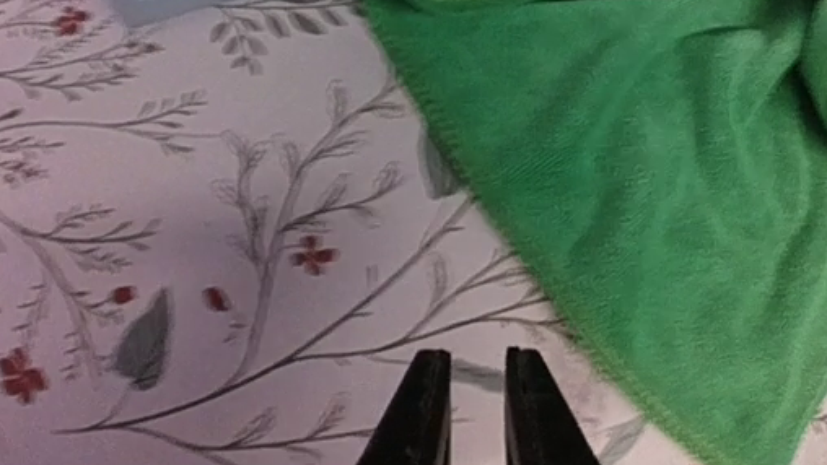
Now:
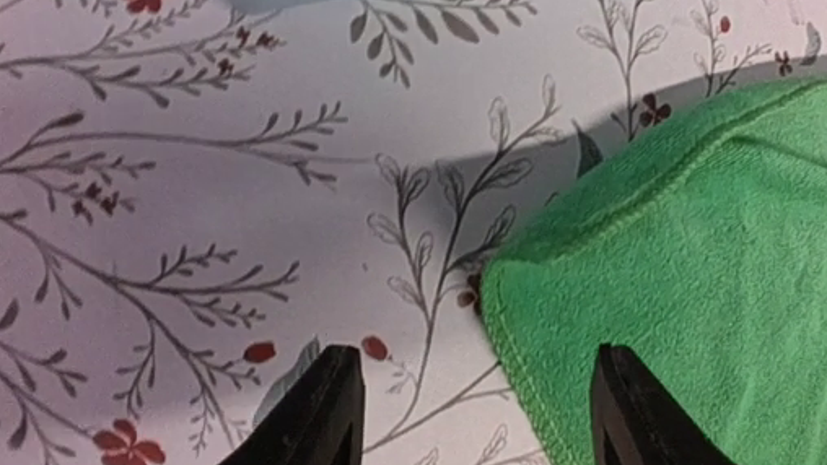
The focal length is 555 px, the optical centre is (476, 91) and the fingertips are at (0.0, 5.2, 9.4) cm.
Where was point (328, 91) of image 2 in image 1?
[190, 82]
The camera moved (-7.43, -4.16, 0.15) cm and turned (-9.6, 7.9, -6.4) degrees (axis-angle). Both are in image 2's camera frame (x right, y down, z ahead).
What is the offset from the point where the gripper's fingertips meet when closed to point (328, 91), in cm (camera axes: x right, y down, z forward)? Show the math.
Match in image 1: (190, 82)
Lens distortion: too large to triangulate
Estimated depth ≈ 14.9 cm
Right of the camera = (x − centre x) × depth / focal length = (328 − 476) × 14.9 / 555 = -4.0 cm
Down from the camera = (y − centre y) × depth / focal length = (91 − 91) × 14.9 / 555 = 0.0 cm
From the fingertips = (right, down, depth) − fingertips = (-4.0, 0.0, 14.9) − (0.0, 5.2, 9.4) = (-4.0, -5.2, 5.5) cm
Between the fingers? no
